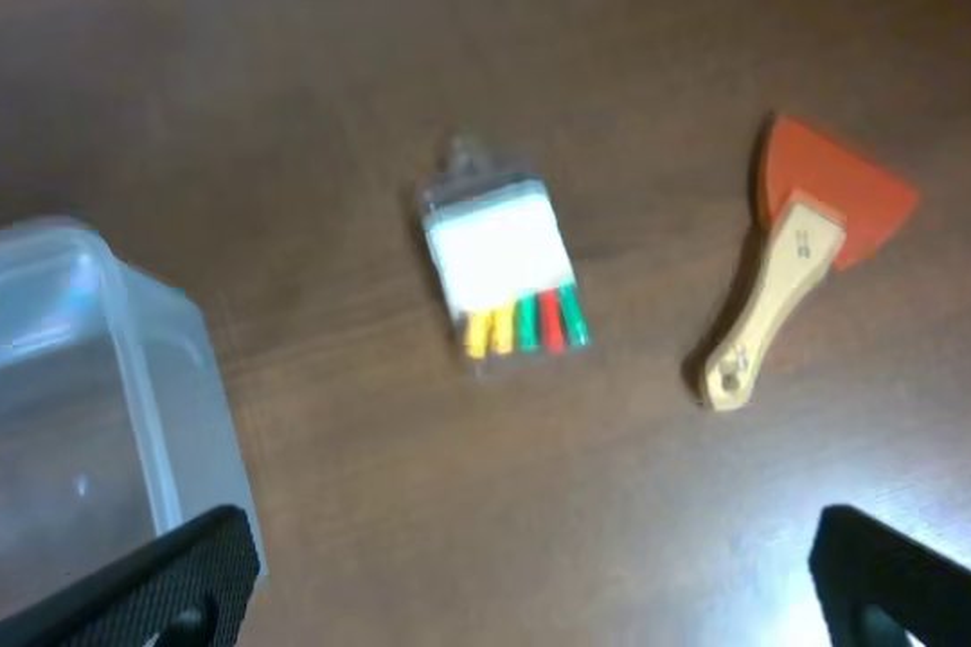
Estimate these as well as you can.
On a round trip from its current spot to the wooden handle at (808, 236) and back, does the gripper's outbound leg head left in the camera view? no
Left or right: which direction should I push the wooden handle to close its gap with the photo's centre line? left
